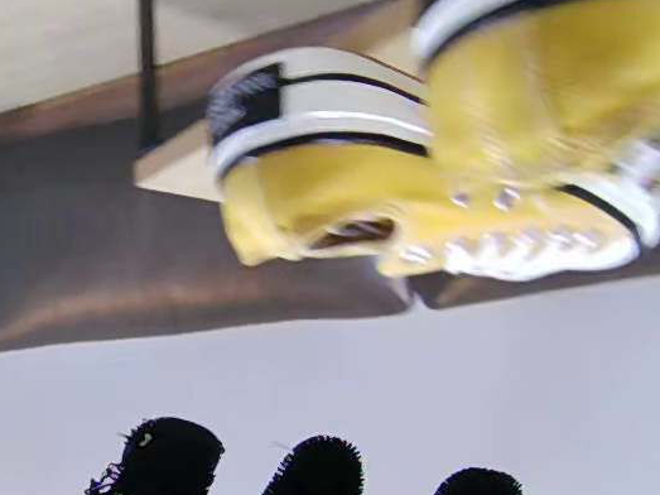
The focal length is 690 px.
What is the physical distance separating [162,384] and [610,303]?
0.306 m

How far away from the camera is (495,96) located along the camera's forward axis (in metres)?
0.173

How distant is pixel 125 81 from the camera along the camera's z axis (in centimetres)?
57.2

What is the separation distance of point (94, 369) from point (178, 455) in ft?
1.492

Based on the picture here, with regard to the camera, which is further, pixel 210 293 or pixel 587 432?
pixel 210 293

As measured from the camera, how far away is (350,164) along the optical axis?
0.228 m

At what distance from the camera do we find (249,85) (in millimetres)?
236

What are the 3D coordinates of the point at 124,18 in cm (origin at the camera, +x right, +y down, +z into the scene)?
(-14.9, -16.4, 49.9)

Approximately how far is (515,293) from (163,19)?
0.302 metres

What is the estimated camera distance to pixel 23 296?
569 millimetres

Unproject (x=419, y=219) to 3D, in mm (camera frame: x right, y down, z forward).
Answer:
(28, -8, 243)

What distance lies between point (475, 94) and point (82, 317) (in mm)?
452

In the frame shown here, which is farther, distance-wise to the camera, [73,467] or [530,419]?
[73,467]

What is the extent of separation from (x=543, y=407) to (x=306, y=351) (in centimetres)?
15.1

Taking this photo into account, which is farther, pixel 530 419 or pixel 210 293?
pixel 210 293

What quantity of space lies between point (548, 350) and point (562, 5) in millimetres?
296

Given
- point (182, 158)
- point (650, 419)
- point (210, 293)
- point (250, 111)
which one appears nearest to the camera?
point (250, 111)

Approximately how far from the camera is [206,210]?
529 millimetres

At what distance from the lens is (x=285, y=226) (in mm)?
230

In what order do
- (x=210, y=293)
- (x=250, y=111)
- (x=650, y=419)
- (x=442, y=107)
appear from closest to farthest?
(x=442, y=107), (x=250, y=111), (x=650, y=419), (x=210, y=293)

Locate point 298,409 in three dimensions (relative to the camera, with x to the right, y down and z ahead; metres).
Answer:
(-0.023, 0.113, 0.479)

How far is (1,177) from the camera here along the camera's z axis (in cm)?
59.7

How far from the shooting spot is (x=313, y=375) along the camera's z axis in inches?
18.88
